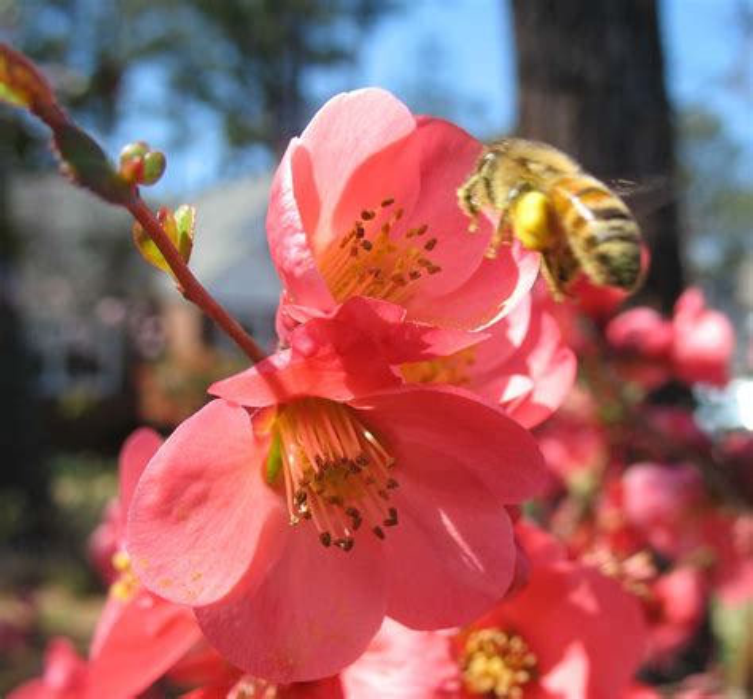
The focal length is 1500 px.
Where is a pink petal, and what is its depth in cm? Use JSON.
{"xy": [204, 509], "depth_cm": 10.3}
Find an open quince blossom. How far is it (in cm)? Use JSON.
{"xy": [331, 505], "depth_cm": 11.0}
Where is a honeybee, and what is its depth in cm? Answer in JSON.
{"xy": [555, 215], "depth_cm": 11.9}
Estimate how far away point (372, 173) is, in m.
0.112
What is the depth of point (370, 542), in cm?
10.8
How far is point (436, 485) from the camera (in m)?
0.108
